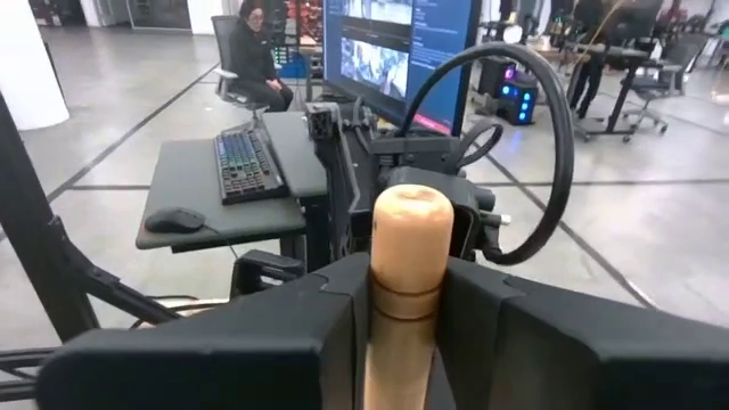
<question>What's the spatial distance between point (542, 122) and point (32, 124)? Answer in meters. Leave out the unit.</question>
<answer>5.736</answer>
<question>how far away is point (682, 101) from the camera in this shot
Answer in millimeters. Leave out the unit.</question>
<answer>5484</answer>
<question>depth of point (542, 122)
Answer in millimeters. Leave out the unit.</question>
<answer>5056</answer>
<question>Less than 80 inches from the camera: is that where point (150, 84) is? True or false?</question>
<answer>False.</answer>
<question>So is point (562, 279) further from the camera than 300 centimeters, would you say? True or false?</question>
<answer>False.</answer>
